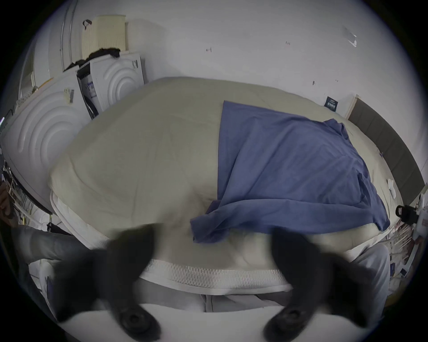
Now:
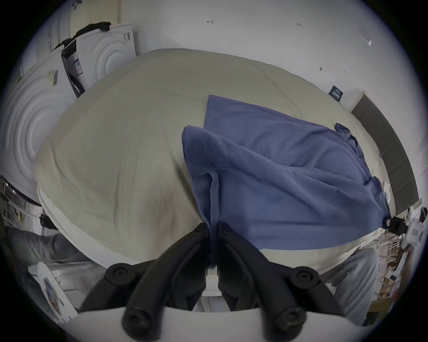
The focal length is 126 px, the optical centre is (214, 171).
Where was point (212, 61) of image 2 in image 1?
[213, 88]
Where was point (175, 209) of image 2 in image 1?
[185, 208]
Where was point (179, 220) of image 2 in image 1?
[188, 217]
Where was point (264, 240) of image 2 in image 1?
[261, 232]
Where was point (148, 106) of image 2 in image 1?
[161, 130]
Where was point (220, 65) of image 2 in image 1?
[220, 92]
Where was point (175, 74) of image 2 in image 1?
[182, 102]
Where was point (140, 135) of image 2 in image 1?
[156, 152]
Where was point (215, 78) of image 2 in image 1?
[216, 104]
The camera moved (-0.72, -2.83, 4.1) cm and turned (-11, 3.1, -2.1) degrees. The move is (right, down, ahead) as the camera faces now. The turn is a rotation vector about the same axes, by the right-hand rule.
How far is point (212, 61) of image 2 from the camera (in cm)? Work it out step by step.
Same point in image 1: (213, 88)
Lens distortion: too large to triangulate
Depth ≈ 44.3 cm
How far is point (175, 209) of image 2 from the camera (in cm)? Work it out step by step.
Same point in image 1: (185, 208)
Lens distortion: small
Corrected for the turn = (185, 208) rotated by (11, -3.1, 2.1) degrees = (178, 182)
Disparity in y = 182 − 209 = -27 px
Pixels from centre = 182 − 171 = 11 px
Depth = (focal length × move down − pixels from centre × move ahead) / disparity = (126 × (-2.83) − 11 × 4.1) / (-27) = (-356.58 − 45.1) / (-27) = -401.68 / (-27) = 14.9 cm
